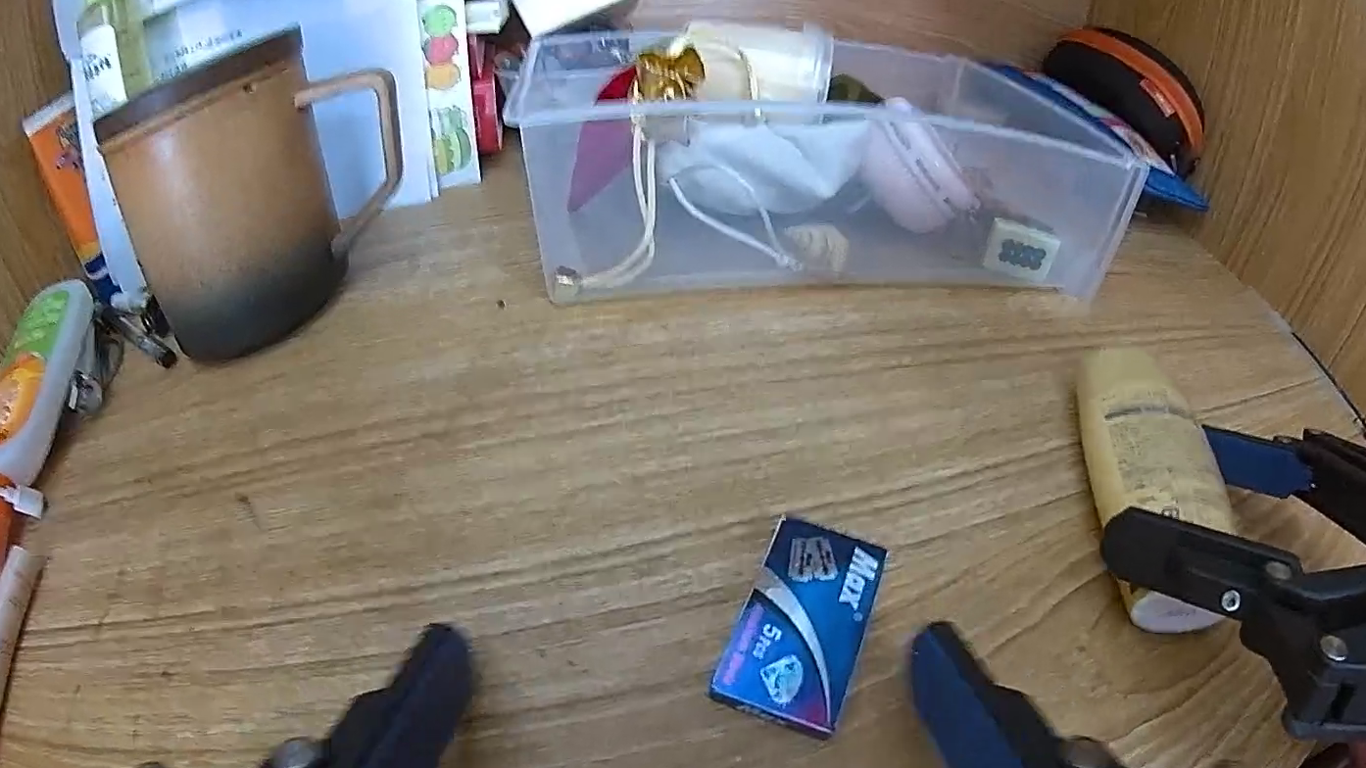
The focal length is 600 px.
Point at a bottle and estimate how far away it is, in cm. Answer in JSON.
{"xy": [1146, 450], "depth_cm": 14.5}
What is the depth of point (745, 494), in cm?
15.7
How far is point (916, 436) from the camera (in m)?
0.174
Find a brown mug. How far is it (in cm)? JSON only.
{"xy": [242, 242], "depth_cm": 15.6}
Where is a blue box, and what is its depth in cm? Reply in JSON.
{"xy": [787, 666], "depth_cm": 11.8}
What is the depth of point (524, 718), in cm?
11.5
